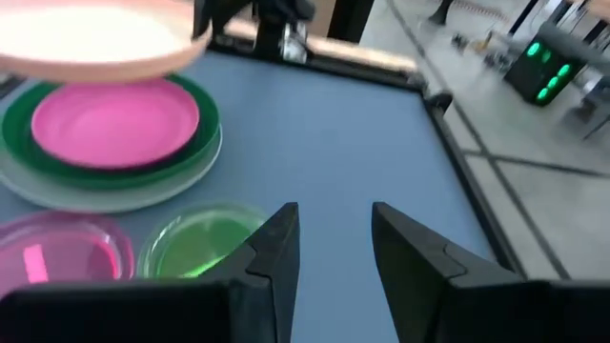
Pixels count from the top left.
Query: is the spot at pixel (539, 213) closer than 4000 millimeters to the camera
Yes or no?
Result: yes
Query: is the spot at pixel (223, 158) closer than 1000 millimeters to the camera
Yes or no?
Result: yes
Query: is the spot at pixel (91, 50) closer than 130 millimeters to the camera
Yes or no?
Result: no
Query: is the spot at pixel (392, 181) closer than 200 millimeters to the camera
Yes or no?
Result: no
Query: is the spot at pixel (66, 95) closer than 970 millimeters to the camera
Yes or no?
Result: yes
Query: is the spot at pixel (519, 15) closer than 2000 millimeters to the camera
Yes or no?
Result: no
